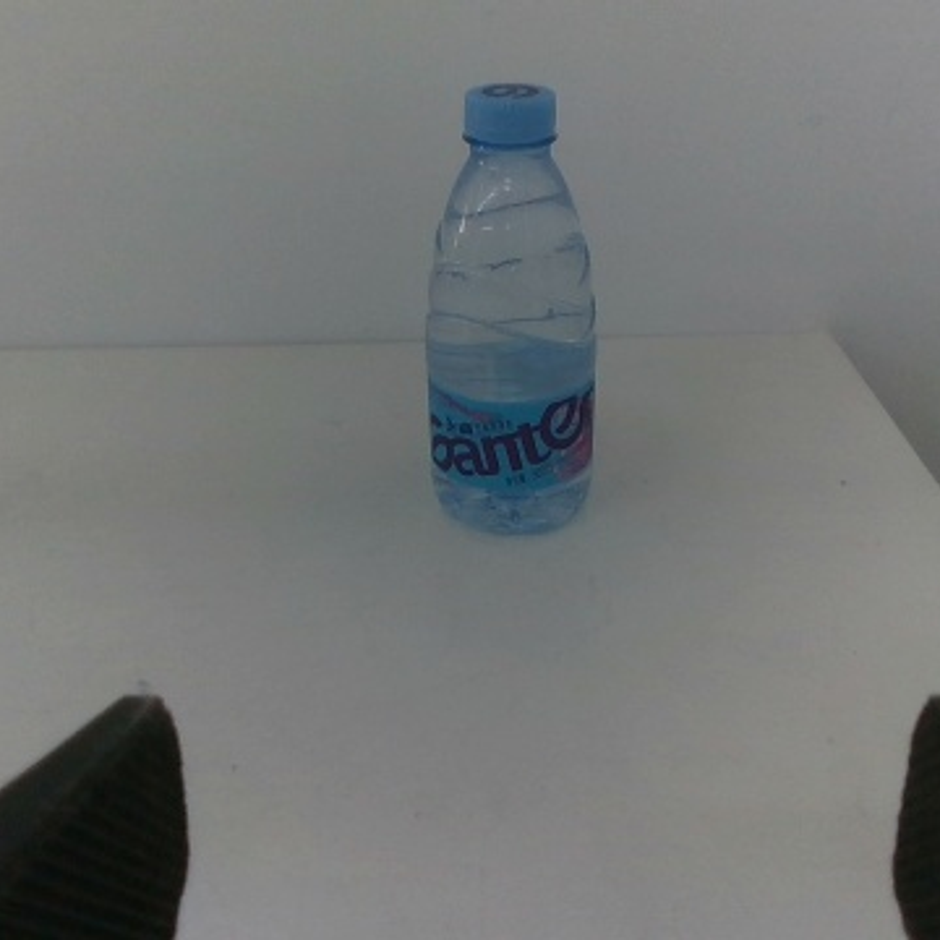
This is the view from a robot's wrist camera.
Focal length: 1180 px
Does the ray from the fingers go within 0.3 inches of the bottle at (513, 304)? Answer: no
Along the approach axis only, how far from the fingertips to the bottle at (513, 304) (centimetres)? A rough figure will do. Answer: Around 31 centimetres forward.
